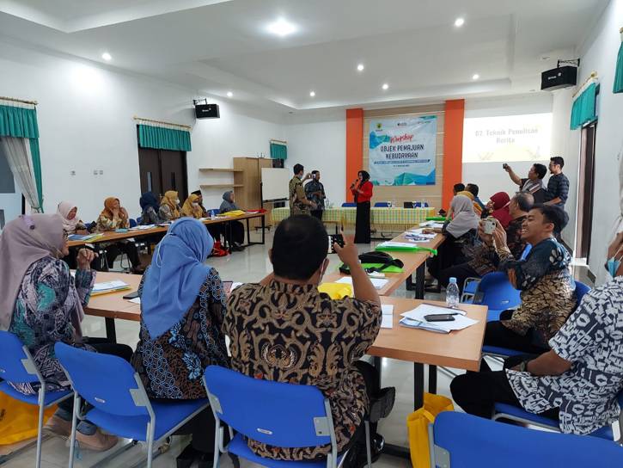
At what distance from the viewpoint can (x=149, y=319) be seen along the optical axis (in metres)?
1.55

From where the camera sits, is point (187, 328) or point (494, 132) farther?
point (494, 132)

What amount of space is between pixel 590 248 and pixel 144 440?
18.6 ft

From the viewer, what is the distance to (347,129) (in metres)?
11.8

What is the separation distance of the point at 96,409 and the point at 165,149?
739cm

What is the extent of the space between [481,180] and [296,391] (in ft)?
35.0

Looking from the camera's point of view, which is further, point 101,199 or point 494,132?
point 494,132

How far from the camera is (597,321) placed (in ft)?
3.91

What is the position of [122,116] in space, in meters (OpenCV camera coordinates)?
(-3.45, -2.14, 7.33)

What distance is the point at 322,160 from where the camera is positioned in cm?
1230

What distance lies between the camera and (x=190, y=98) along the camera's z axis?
8945 millimetres

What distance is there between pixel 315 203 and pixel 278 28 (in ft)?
12.3

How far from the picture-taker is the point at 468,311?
1.98 meters

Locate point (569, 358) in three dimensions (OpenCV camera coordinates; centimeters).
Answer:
(81, 39, 127)

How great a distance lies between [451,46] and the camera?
22.6 feet

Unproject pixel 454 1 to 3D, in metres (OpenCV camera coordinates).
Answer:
(1.60, -2.62, 4.52)

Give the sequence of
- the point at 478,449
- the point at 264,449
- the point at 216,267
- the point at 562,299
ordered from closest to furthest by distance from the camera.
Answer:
the point at 478,449
the point at 264,449
the point at 562,299
the point at 216,267

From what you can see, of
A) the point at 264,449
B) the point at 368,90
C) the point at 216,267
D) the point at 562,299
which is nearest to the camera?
the point at 264,449

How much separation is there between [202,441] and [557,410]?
148 cm

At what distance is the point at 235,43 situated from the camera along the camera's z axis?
585 cm

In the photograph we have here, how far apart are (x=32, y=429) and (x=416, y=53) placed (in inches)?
294

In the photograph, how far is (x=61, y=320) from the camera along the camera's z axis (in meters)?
1.84

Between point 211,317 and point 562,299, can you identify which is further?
point 562,299
